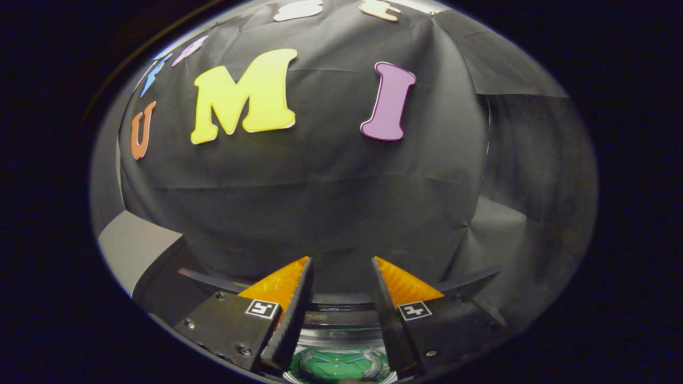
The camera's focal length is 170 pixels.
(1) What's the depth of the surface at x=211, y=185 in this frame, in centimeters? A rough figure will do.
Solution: ~45 cm
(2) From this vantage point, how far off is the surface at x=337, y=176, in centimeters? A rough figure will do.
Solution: ~52 cm
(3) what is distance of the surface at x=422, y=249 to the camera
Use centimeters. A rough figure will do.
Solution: ~63 cm
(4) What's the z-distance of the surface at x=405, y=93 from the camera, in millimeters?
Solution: ~410 mm
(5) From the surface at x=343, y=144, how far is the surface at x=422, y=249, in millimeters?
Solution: ~558 mm
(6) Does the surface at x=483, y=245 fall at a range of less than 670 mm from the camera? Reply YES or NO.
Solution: YES
